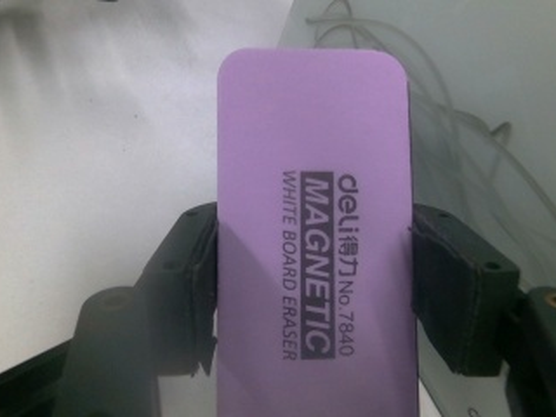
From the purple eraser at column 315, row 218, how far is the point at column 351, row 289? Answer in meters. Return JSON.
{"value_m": 0.017}
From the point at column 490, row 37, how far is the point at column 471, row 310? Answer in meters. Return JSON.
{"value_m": 0.082}
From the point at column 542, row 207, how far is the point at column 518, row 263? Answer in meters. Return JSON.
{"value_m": 0.018}
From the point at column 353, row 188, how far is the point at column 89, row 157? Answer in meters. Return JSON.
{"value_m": 0.172}
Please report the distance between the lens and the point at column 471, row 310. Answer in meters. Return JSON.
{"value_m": 0.065}
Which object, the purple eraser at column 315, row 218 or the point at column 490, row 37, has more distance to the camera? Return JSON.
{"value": "point at column 490, row 37"}
